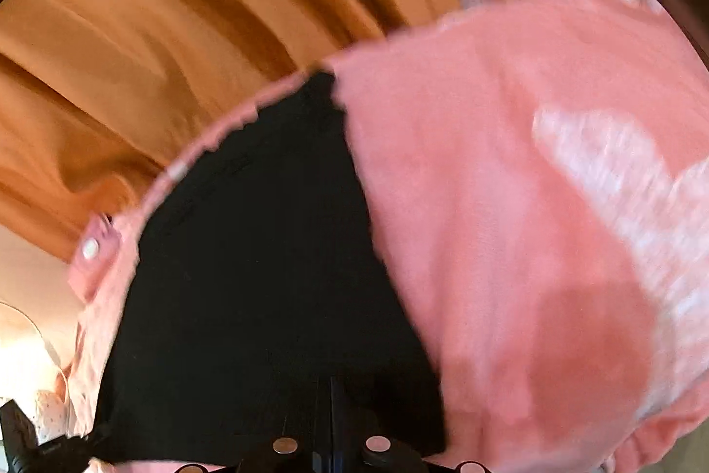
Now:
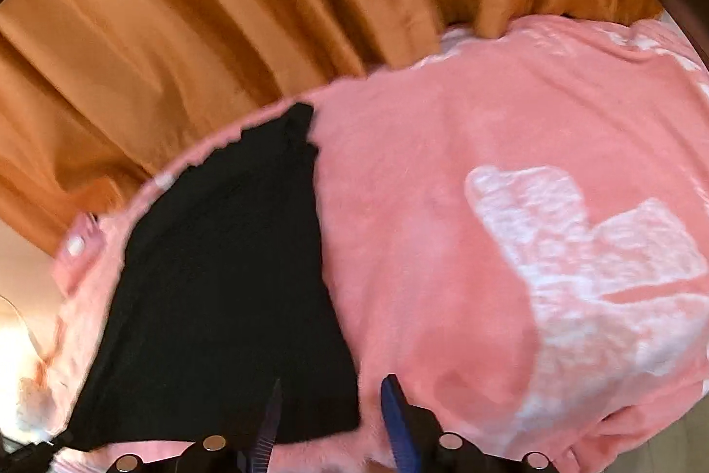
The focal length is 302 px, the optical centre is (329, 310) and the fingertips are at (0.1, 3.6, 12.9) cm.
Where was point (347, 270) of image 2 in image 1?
[406, 237]
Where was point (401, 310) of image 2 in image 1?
[487, 284]
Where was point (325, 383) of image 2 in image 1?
[395, 387]
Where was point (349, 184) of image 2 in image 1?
[392, 141]
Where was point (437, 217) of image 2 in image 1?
[507, 168]
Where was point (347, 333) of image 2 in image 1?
[417, 318]
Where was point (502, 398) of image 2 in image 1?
[624, 385]
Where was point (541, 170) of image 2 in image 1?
[607, 112]
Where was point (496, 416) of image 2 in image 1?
[618, 408]
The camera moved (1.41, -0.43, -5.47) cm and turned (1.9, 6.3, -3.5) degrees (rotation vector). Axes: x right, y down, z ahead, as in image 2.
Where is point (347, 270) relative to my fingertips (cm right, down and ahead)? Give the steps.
Same point in image 1: (406, 237)
Lens distortion: too large to triangulate
Estimated depth ≈ 22.2 cm
Right of the camera = (x - centre x) × depth / focal length = (347 - 329) × 22.2 / 302 = 1.3 cm
Down from the camera = (y - centre y) × depth / focal length = (270 - 310) × 22.2 / 302 = -2.9 cm
From the fingertips = (right, down, depth) - fingertips = (1.3, -2.9, 22.2) - (0.1, 3.6, 12.9) = (1.2, -6.5, 9.3) cm
Between the fingers? no
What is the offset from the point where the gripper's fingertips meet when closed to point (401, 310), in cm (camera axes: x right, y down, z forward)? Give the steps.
Same point in image 1: (487, 284)
Lens distortion: too large to triangulate
Estimated depth ≈ 18.9 cm
Right of the camera = (x - centre x) × depth / focal length = (401 - 329) × 18.9 / 302 = 4.5 cm
Down from the camera = (y - centre y) × depth / focal length = (310 - 310) × 18.9 / 302 = 0.0 cm
From the fingertips = (right, down, depth) - fingertips = (4.5, 0.0, 18.9) - (0.1, 3.6, 12.9) = (4.4, -3.6, 6.0) cm
Between the fingers? no
